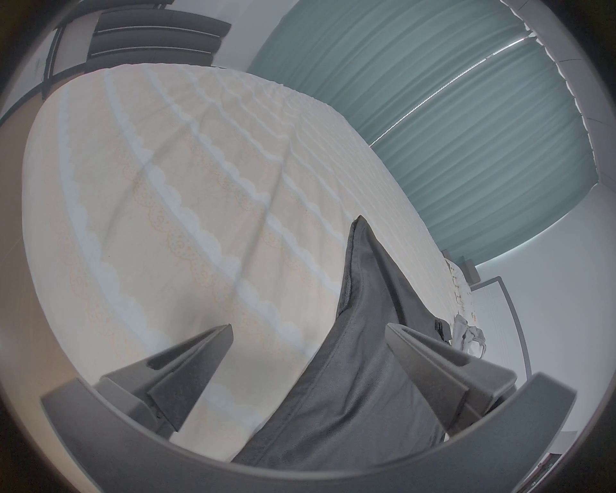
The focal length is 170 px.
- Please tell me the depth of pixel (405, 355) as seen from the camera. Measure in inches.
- 2.6 inches.
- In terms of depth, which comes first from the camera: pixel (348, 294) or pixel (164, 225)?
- Pixel (164, 225).
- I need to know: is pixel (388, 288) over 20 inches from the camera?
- No.
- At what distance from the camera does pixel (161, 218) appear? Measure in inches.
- 4.1 inches.
